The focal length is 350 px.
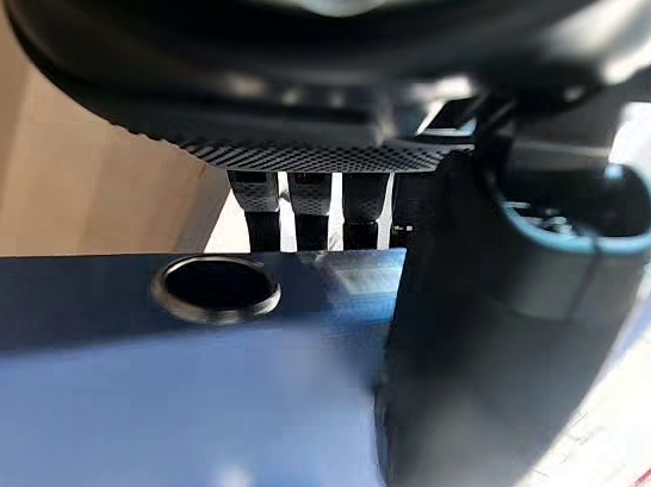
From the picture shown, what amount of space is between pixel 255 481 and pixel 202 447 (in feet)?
0.080

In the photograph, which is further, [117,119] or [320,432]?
[320,432]

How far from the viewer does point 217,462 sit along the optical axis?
8.7 centimetres

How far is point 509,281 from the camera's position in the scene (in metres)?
0.045

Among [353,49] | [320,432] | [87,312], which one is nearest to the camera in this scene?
[353,49]

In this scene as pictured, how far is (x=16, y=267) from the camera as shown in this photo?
2.84 inches

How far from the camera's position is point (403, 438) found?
6.3 centimetres

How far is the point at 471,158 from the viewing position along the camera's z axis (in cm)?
5.2

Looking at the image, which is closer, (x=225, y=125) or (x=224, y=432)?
(x=225, y=125)

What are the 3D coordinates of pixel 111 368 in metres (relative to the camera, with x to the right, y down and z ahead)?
(-0.039, 0.023, 0.064)

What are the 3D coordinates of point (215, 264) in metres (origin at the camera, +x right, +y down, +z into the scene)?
(-0.025, 0.005, 0.081)

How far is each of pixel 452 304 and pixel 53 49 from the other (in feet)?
0.209

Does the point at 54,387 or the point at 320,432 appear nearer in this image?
the point at 54,387

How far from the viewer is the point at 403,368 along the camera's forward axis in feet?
0.201

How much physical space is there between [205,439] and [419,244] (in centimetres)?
6.7

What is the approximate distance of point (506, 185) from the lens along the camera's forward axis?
49 mm

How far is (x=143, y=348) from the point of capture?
0.211ft

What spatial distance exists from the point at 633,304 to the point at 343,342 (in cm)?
5.2

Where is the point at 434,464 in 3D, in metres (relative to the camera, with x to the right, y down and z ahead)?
(0.020, 0.040, 0.061)

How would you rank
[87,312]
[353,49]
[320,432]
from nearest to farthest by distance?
[353,49] < [87,312] < [320,432]

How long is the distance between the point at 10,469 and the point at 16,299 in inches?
1.35

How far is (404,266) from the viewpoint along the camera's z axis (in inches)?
2.54

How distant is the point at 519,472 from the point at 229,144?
0.253 ft
